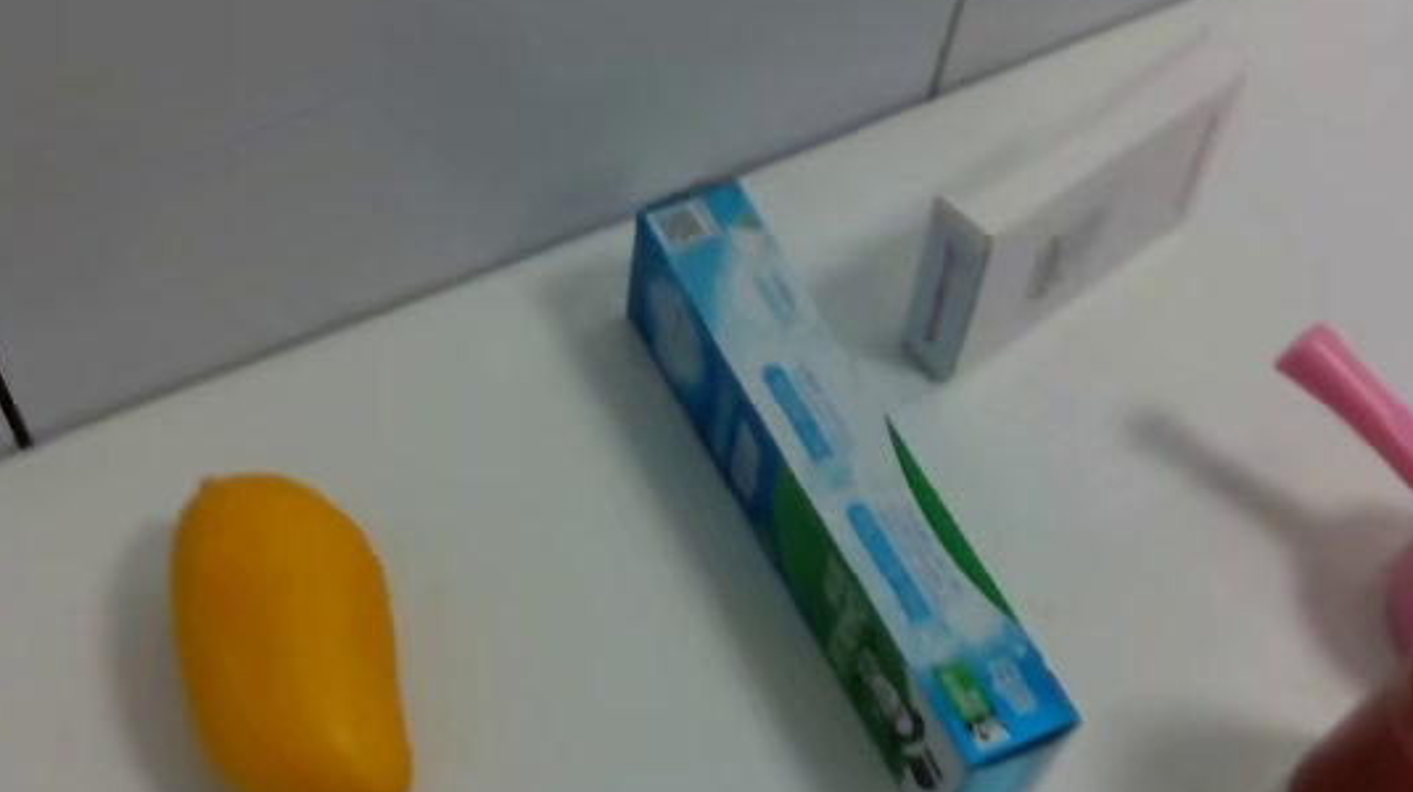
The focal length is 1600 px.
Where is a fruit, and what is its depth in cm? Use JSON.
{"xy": [281, 595], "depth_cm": 45.5}
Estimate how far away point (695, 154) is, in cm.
65.3
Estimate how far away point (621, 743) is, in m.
0.519
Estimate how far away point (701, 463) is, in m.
0.589
